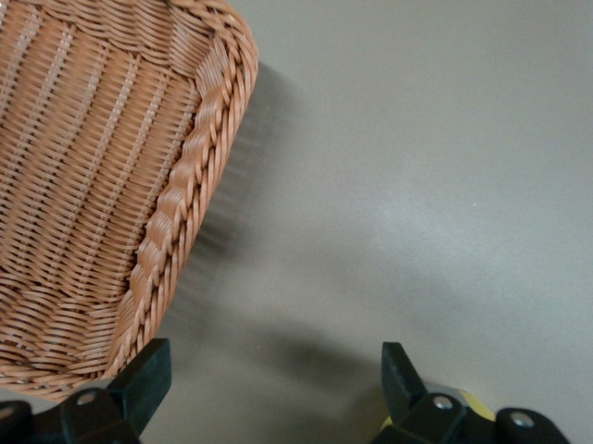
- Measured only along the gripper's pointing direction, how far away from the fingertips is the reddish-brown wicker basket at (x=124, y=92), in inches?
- Close to 3.4in.
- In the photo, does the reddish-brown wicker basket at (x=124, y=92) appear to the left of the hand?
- Yes
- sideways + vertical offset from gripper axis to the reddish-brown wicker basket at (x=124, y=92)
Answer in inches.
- It's 4.2in to the left and 5.7in up.
